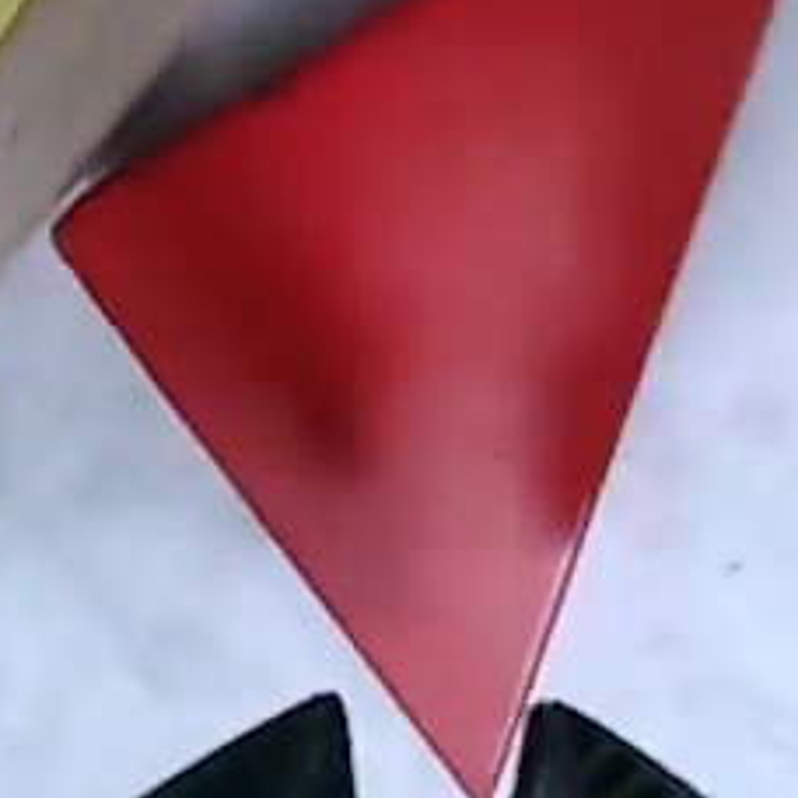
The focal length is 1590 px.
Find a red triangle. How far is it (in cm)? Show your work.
Pixel: (463, 341)
Endpoints: (214, 109), (676, 274)
Span in pixels = √((676 − 214)² + (274 − 109)²) = 491 px
Actual span ≈ 3.9 cm
Distance = focal length × actual span ÷ span in pixels = 1590 × 3.9 ÷ 491 = 12.6 cm
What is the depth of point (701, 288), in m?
0.137
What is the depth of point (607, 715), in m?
0.161
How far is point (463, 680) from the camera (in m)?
0.143
